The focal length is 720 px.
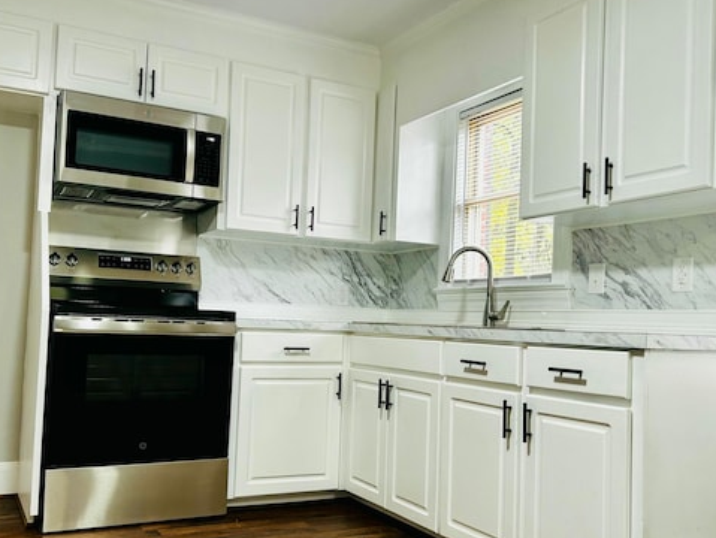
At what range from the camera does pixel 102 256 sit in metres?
3.30

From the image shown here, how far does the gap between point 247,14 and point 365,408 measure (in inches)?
77.6

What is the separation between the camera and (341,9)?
342cm

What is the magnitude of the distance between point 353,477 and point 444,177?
5.27 ft

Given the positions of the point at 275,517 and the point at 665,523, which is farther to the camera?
the point at 275,517

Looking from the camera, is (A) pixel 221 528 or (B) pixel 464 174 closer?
(A) pixel 221 528

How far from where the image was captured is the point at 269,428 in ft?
10.6

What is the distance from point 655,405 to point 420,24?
2.29 metres

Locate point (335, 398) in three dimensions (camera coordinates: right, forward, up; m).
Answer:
(-0.11, 3.39, -0.62)

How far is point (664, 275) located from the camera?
8.46ft

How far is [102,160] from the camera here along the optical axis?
3108 mm

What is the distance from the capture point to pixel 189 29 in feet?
11.1

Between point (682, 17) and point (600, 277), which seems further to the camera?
point (600, 277)

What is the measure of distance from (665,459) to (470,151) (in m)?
2.05

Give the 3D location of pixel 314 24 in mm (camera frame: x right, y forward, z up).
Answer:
(-219, 3596, 1217)

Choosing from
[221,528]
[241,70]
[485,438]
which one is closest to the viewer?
[485,438]

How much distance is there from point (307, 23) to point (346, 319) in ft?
5.17

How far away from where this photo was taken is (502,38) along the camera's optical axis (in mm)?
3097

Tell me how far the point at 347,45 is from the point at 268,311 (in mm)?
1461

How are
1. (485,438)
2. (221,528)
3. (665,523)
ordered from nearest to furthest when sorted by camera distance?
(665,523) → (485,438) → (221,528)

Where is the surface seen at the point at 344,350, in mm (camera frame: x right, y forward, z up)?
(-66, 3419, -390)

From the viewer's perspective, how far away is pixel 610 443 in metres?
2.03

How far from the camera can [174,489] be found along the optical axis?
9.82 ft
